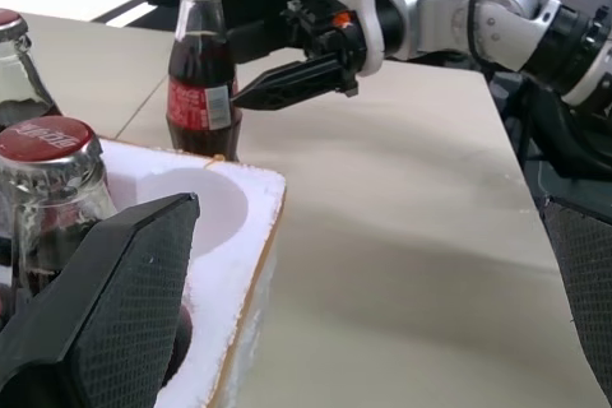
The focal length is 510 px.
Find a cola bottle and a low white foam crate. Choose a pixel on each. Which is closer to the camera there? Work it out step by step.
Cola bottle: at (202, 114), depth ≈ 36.2 cm
Low white foam crate: at (232, 260), depth ≈ 23.2 cm
Comparison: 23.2 < 36.2
Closer to the camera: low white foam crate
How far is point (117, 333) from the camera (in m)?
0.066
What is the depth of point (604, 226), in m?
0.082
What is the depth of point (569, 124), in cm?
37.6
